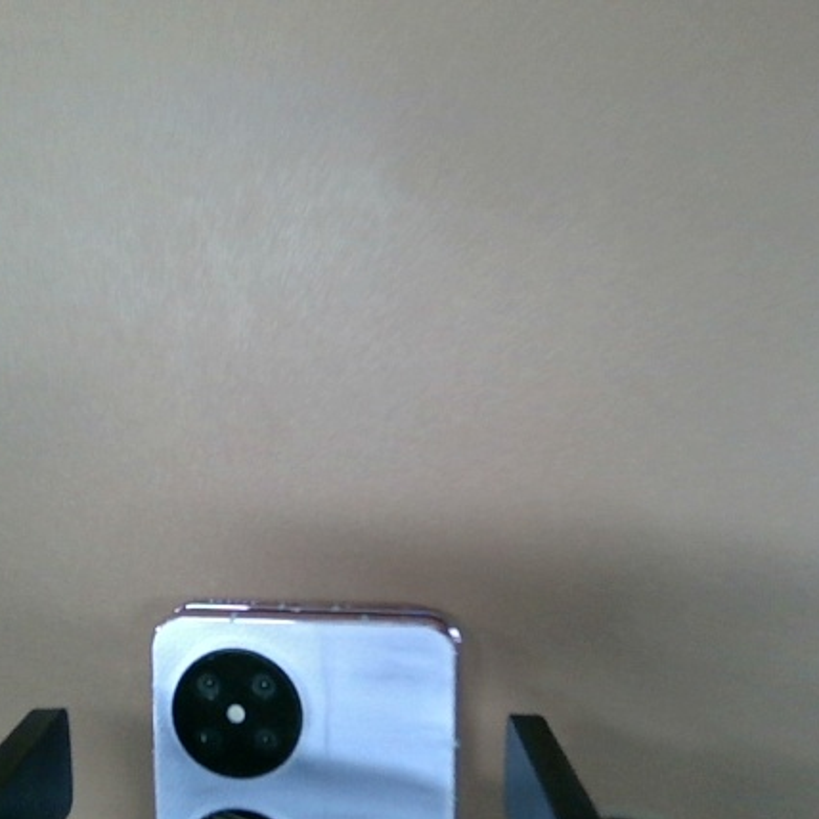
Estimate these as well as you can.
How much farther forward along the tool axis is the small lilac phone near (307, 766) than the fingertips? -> 0.010 m from the fingertips.
